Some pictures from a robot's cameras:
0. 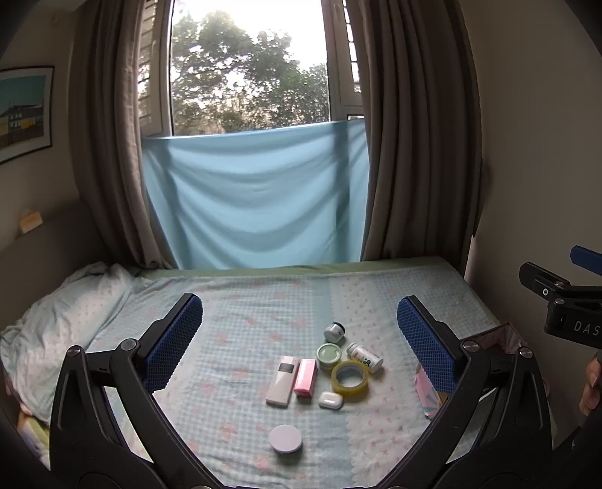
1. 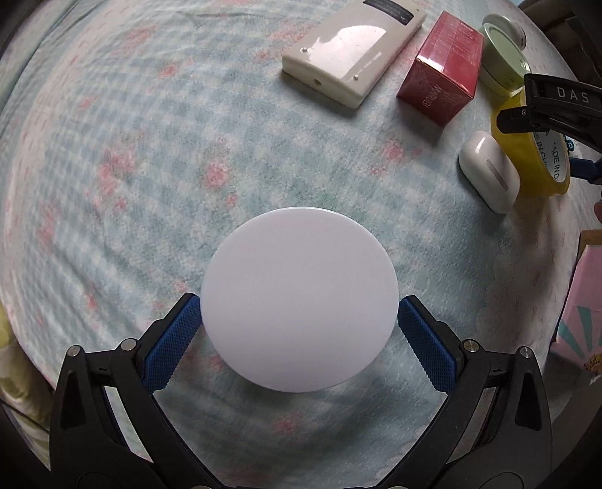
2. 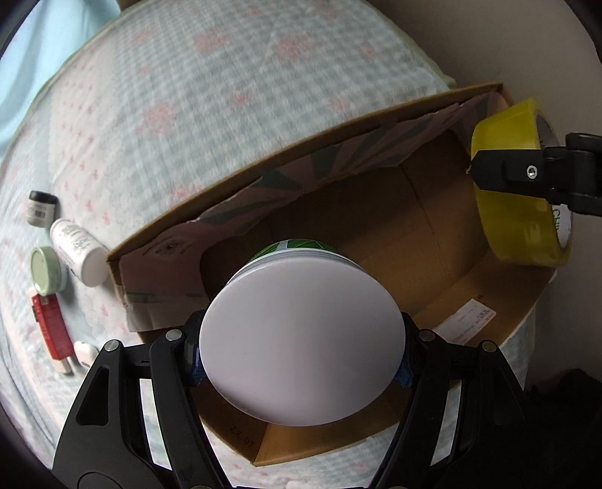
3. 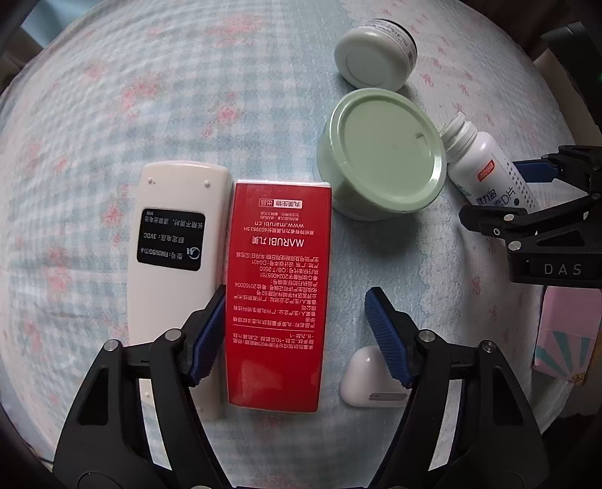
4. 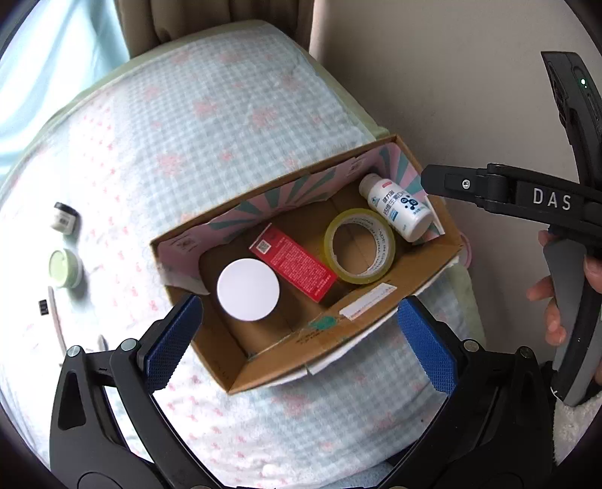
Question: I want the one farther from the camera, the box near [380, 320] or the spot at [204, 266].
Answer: I'd go with the spot at [204, 266].

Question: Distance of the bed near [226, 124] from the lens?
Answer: Maybe 34.3 cm.

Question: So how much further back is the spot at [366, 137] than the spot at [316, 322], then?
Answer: Close to 10.0 cm.

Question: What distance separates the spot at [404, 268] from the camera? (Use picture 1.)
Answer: It's roughly 11.8 cm from the lens.

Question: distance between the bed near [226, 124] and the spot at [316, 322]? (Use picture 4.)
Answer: Estimated: 32.9 cm.

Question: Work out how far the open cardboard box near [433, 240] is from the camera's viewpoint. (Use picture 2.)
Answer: About 19.9 cm.

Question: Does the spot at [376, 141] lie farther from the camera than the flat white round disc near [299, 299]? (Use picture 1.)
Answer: yes

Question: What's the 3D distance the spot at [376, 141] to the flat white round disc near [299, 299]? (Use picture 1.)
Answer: Close to 9.5 cm.

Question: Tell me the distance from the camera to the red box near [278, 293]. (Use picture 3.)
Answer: The camera is 8.9 cm from the red box near [278, 293].

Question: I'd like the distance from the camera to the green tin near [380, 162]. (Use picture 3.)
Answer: It's 10.1 cm away.

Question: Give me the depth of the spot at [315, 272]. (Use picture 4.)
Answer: Close to 27.1 cm.

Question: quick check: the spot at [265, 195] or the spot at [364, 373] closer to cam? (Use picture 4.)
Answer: It's the spot at [265, 195].

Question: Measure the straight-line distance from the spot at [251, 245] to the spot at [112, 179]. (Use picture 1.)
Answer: Somewhere around 11.4 cm.

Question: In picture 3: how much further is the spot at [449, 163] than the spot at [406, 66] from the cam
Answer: About 2.5 cm.

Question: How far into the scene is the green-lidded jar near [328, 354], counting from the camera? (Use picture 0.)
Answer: The green-lidded jar near [328, 354] sits about 56.6 cm away.

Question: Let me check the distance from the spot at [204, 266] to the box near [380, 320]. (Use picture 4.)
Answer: Around 22.5 cm, point to point.

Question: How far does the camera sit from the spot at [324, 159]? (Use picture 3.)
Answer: Close to 10.8 cm.

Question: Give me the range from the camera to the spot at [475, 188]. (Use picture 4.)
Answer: Estimated at 9.5 cm.

